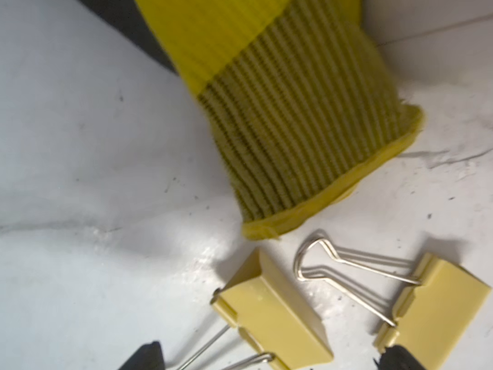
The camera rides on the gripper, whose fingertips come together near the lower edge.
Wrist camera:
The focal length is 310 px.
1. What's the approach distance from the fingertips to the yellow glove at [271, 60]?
about 25 millimetres
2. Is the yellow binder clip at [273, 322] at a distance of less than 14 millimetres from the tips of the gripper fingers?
no
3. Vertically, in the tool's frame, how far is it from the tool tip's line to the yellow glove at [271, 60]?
80 millimetres up
